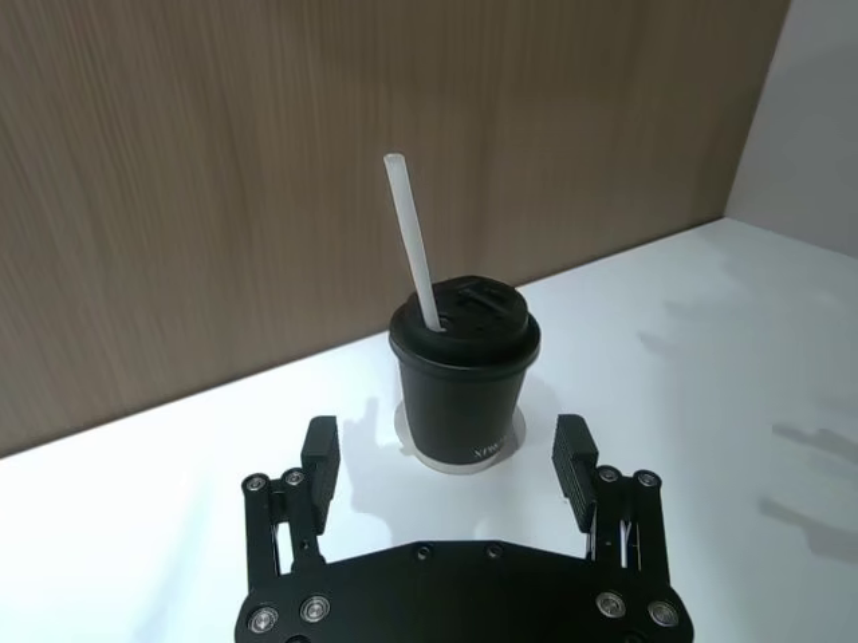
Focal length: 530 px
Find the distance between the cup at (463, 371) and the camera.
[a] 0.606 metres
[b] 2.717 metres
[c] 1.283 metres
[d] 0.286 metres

[d] 0.286 metres

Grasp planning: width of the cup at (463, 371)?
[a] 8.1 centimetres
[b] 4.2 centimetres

[a] 8.1 centimetres

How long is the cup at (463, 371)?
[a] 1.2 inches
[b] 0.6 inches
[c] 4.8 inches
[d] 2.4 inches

[c] 4.8 inches

